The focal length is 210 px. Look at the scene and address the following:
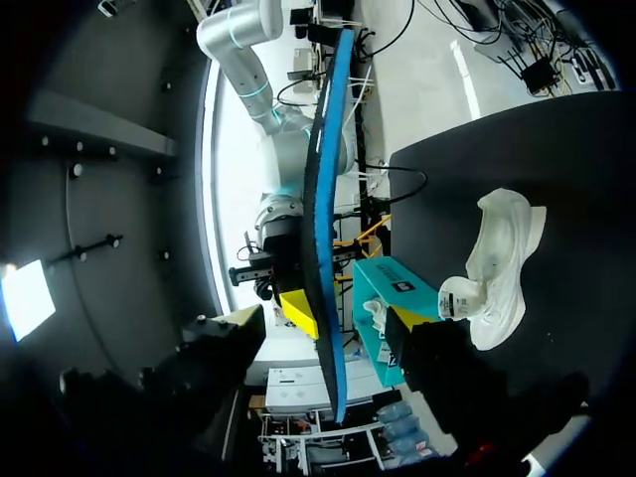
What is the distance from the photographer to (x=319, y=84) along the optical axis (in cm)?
256.2

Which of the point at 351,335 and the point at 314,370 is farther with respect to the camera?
the point at 351,335

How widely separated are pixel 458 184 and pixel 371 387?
3.134 meters

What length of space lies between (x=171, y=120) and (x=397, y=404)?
17.490 ft

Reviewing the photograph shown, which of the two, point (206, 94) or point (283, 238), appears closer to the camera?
point (283, 238)

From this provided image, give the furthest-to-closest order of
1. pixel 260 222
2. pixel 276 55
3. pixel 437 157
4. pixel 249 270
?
1. pixel 276 55
2. pixel 437 157
3. pixel 260 222
4. pixel 249 270

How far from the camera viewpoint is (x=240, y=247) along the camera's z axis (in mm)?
3173

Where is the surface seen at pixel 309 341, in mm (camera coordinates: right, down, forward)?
(-298, 2074, 3557)

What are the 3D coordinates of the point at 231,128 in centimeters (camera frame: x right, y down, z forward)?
(-151.9, -165.8, 283.3)

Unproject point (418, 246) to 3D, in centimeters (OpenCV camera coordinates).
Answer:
(28.6, 4.7, 59.5)

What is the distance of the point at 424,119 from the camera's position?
4.978 feet

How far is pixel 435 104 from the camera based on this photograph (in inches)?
51.40

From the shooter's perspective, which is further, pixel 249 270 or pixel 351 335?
pixel 351 335

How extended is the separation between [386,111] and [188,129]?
2.917 meters

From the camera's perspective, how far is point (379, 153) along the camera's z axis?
2671mm

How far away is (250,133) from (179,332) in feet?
11.426

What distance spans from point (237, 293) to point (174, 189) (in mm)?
2089

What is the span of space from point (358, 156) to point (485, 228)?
322.8 cm

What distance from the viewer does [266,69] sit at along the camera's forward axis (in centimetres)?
277.2

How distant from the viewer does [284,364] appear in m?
3.059

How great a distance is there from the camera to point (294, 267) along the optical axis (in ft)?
0.700

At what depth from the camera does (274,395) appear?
7.613 feet

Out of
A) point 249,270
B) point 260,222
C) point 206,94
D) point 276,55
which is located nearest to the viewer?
point 249,270
